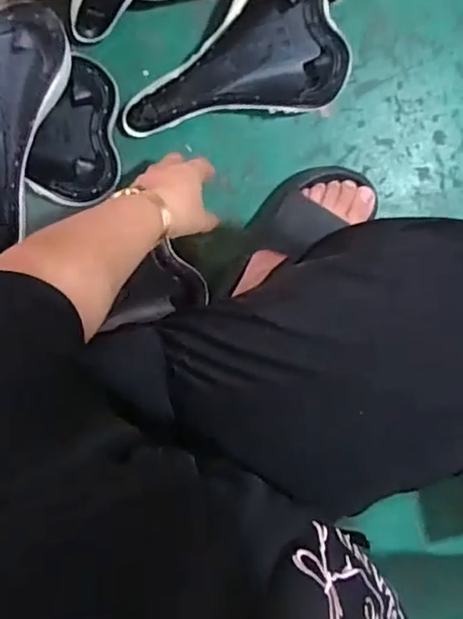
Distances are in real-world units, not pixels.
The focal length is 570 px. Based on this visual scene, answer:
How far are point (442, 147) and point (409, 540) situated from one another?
52.1 cm

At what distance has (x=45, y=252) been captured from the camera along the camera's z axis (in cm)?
36.9

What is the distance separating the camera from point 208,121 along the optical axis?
0.683 meters

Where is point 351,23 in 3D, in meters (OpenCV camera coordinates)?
(0.141, -0.338, 0.671)

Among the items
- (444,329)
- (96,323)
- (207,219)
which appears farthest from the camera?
(207,219)

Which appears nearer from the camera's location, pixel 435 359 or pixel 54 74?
pixel 435 359

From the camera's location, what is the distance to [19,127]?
23.59 inches

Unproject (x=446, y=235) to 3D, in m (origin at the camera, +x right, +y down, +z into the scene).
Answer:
(0.125, -0.043, 0.333)

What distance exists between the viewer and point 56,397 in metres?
0.264

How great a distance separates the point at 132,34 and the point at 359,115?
0.288 metres

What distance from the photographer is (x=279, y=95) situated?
65.8 cm

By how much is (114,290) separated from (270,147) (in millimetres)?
369

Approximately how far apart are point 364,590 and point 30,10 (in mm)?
596

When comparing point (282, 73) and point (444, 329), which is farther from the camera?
point (282, 73)

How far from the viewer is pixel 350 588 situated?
0.266 metres

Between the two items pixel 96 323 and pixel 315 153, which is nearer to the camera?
pixel 96 323

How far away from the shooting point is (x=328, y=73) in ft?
2.118

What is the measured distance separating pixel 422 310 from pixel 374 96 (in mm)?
449

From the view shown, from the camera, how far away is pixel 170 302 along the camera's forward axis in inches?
26.90

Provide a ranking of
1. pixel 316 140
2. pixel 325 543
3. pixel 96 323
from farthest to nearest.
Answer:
pixel 316 140 → pixel 96 323 → pixel 325 543

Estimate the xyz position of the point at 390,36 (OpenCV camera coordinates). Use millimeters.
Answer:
(188, -325, 675)

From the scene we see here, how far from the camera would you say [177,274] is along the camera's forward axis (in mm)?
695

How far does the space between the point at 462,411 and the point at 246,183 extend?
446 mm
